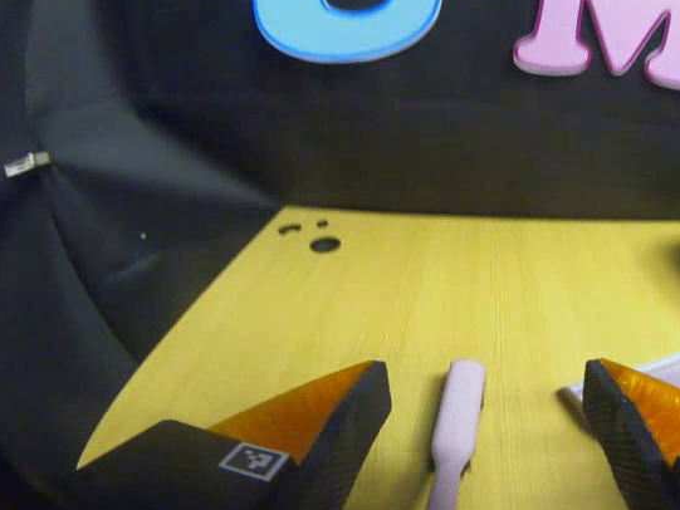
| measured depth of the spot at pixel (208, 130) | 0.724 m |
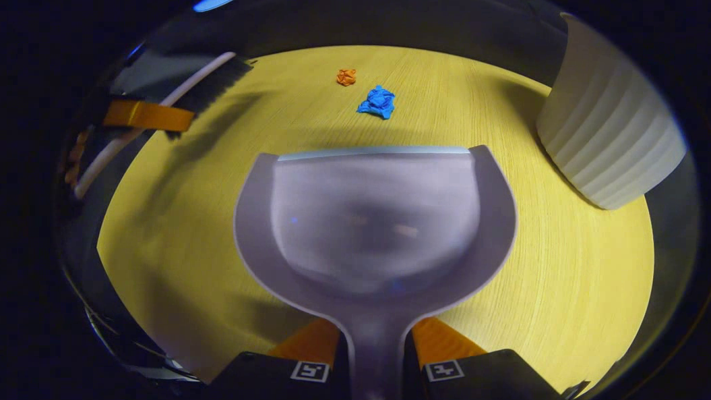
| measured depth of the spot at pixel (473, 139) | 0.187 m |
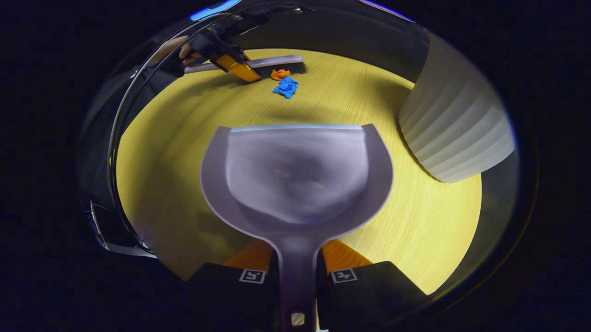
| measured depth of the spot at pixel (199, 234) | 0.141 m |
